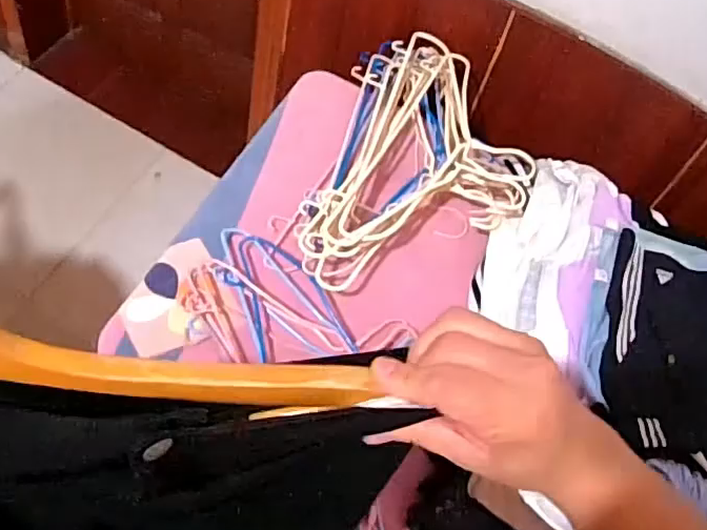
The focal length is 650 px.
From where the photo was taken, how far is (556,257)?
2.702 feet

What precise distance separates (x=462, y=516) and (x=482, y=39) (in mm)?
748

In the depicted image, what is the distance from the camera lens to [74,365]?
0.27 m

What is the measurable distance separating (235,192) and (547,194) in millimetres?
453

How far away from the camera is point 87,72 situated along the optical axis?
1858 mm

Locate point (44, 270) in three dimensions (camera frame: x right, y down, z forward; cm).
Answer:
(-81.5, 3.2, 158.9)

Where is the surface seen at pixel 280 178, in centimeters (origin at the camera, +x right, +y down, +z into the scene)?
(-10.4, -12.4, 91.9)

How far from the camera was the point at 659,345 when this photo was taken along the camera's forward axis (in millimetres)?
758

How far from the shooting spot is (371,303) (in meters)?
0.88

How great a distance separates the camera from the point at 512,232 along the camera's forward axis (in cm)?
90.4

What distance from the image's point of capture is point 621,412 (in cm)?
66.1

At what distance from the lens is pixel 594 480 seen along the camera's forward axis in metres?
0.31

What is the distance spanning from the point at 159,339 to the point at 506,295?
0.45m

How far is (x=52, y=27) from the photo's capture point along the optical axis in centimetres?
177.7

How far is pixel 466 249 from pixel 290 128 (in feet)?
1.07

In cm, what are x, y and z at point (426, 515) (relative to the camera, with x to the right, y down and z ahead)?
(9.6, 29.7, 72.5)
